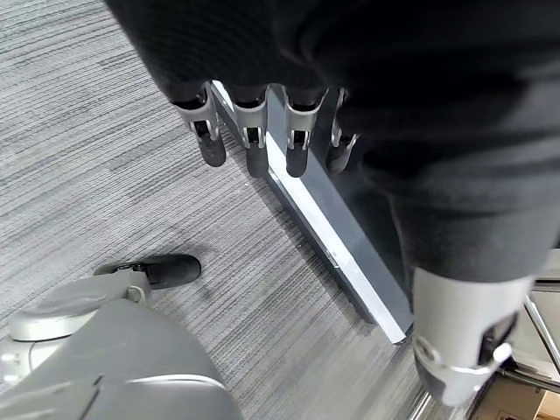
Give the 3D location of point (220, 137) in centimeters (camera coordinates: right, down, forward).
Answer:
(-3.6, -4.8, 15.1)

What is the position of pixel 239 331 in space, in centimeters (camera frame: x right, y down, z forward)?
(-10.4, 23.4, 60.9)

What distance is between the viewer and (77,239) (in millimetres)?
503

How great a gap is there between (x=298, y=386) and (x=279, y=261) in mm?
301

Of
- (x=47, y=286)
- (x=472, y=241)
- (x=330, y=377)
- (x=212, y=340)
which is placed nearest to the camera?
(x=472, y=241)

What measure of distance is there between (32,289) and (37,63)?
1.322 ft

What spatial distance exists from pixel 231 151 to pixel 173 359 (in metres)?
0.537

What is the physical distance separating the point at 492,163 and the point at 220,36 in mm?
63

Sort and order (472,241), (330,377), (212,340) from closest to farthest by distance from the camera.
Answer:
(472,241)
(212,340)
(330,377)

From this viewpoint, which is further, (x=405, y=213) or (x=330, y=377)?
(x=330, y=377)

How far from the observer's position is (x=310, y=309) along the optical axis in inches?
26.69

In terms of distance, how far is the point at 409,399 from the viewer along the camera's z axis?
79.7 cm

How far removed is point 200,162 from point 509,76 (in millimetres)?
603

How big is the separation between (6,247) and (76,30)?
41.7cm

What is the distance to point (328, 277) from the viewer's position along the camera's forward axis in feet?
2.311

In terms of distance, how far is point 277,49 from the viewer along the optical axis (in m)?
0.064

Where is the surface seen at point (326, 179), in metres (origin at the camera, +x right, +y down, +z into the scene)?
(0.084, -0.095, 0.563)

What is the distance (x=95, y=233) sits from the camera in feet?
1.689

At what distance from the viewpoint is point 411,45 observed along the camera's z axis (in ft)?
0.152

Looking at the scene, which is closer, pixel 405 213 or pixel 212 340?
pixel 405 213

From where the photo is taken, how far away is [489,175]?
52mm

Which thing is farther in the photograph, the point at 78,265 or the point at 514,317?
the point at 78,265

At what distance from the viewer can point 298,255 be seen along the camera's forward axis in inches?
26.56
